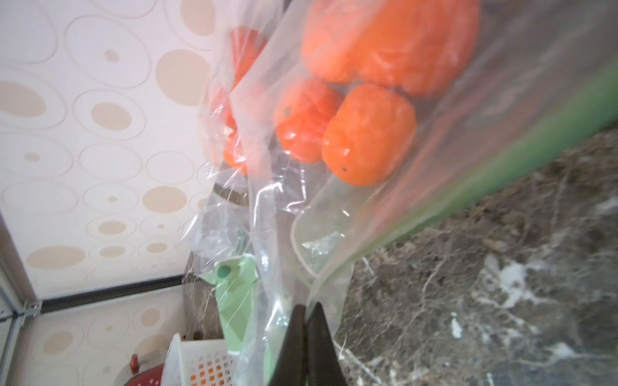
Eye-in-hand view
<question>How far apart, point to point, are the surface at (x=53, y=141) and the surface at (x=91, y=64)?</question>
<answer>0.170 metres.</answer>
<question>What's the distance from my viewpoint to the surface at (x=534, y=334)?</question>
<answer>0.122 metres.</answer>
<question>Determine whether the surface at (x=78, y=214) is positioned at a distance of less than 0.3 metres from the camera.</question>
<answer>No.</answer>
<question>Under 0.056 metres from the camera, the surface at (x=556, y=258)?</question>
<answer>No.</answer>
